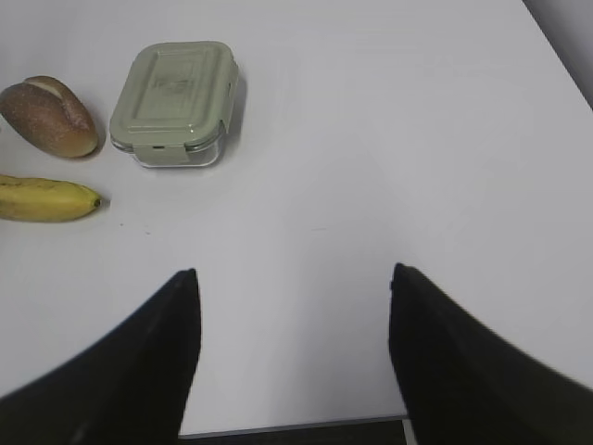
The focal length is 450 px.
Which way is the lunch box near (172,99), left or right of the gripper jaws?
It's left for the lunch box near (172,99).
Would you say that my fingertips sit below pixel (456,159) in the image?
Yes.
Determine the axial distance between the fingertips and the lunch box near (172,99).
The lunch box near (172,99) is 12.7 inches ahead.
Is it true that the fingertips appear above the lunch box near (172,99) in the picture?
No.
